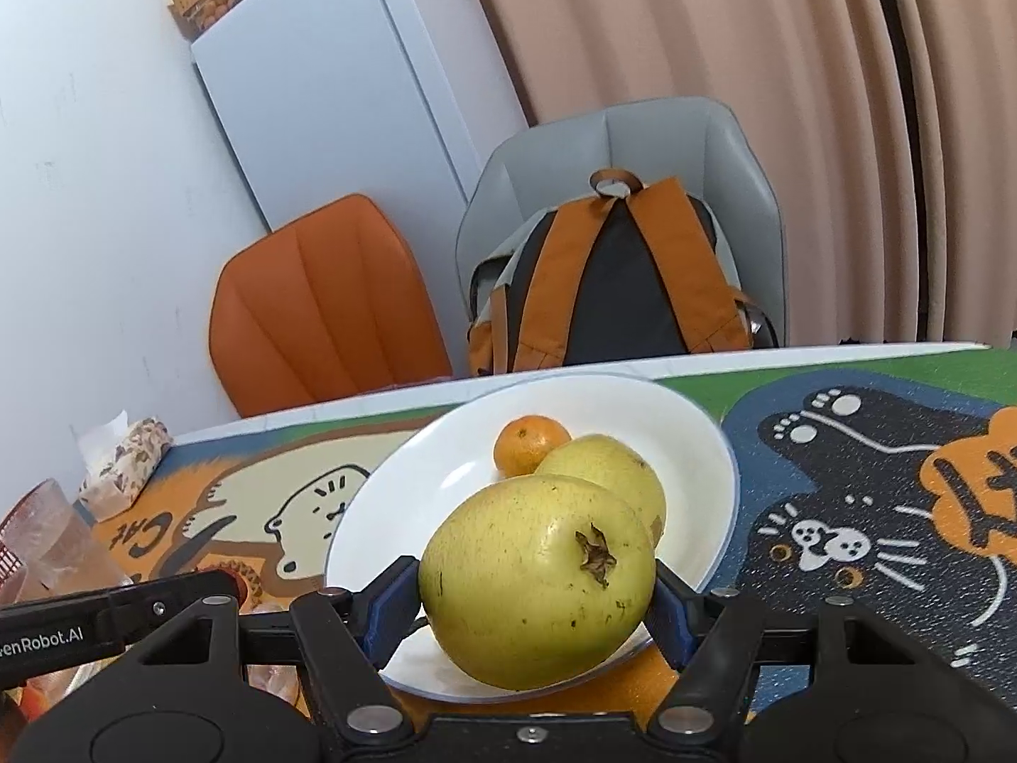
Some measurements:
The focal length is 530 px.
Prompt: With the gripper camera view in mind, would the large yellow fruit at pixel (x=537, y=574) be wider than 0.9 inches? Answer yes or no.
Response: yes

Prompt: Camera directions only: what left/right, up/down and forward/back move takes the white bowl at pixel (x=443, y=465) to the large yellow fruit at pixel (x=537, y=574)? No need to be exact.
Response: right by 2 inches, down by 0 inches, back by 9 inches

